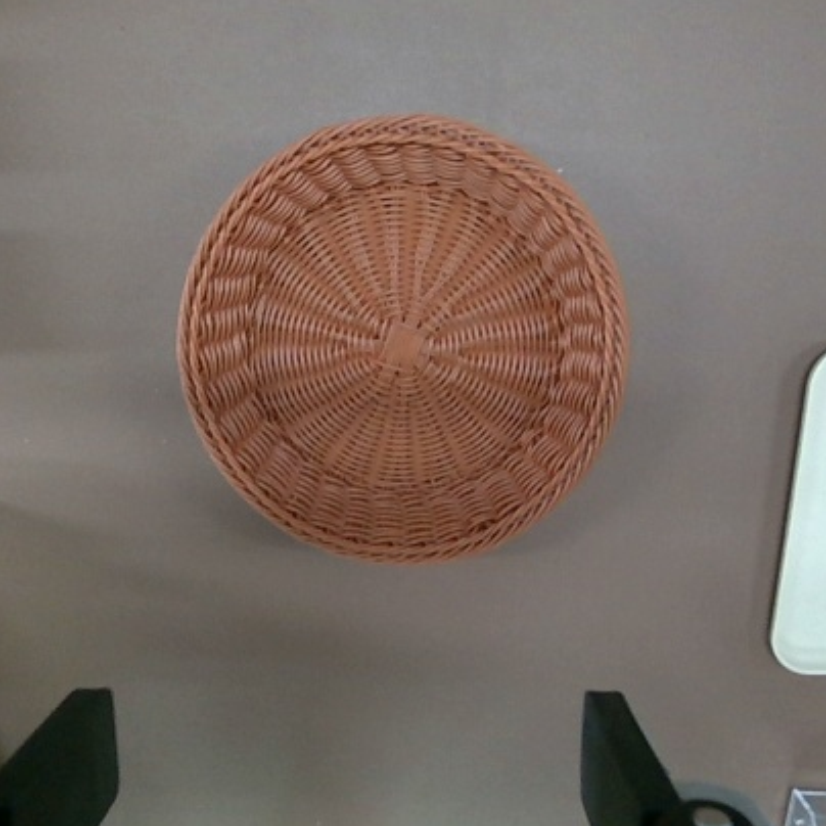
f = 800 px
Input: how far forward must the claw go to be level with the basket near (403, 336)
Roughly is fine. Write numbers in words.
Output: Forty-one centimetres
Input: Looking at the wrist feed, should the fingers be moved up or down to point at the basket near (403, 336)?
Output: Up
